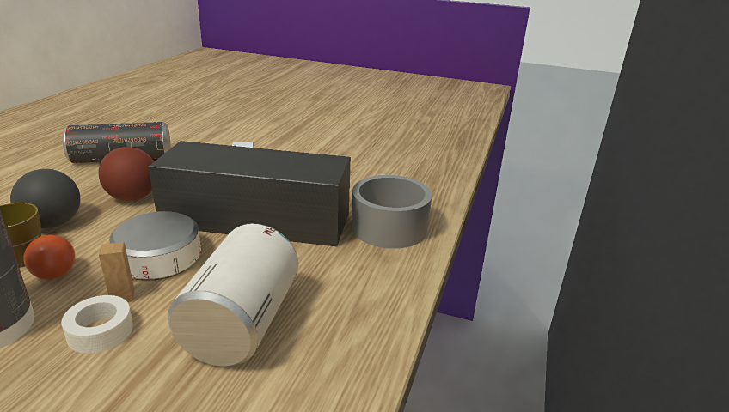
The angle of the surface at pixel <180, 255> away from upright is 0 deg.
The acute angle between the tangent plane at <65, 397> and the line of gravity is 90 deg.
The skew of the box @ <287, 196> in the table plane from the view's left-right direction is 8 deg.
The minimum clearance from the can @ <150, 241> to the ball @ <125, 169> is 0.075 meters.
